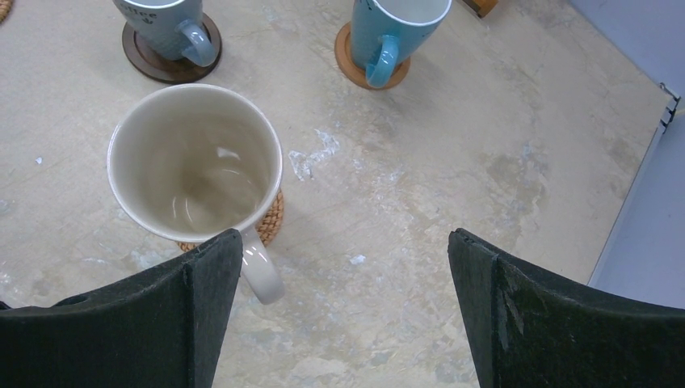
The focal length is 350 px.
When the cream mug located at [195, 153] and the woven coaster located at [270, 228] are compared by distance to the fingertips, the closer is the cream mug.
